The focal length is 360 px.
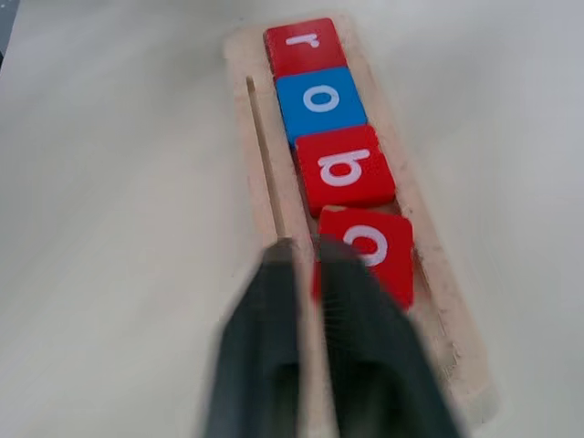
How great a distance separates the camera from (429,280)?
0.117 m

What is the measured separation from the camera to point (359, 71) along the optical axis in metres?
0.159

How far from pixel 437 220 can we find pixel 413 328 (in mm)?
71

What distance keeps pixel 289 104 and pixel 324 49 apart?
0.117 feet

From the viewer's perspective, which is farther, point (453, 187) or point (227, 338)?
point (453, 187)

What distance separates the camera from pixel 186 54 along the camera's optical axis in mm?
184

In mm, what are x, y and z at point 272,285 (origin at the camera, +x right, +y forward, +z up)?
(-3, 74, -14)

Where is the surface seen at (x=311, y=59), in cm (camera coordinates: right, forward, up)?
(1.1, 15.6, 6.9)

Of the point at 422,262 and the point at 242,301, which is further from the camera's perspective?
the point at 422,262

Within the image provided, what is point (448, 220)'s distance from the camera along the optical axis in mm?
129

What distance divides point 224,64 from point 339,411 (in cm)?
16.1

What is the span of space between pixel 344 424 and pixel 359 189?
0.245ft

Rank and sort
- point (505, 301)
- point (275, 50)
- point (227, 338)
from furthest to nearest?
point (275, 50), point (505, 301), point (227, 338)

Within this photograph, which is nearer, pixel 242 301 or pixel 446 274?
pixel 242 301

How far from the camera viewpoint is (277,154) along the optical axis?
142 mm

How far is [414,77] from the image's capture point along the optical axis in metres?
0.159

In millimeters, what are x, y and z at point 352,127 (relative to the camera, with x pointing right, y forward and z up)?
(25, 134, 34)

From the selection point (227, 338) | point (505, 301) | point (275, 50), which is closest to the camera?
point (227, 338)

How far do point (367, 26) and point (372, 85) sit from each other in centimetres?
4.2

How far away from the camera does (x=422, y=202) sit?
5.11 inches

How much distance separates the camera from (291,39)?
0.536 ft

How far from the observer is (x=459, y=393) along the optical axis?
103 millimetres

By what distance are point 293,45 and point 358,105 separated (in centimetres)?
4.7
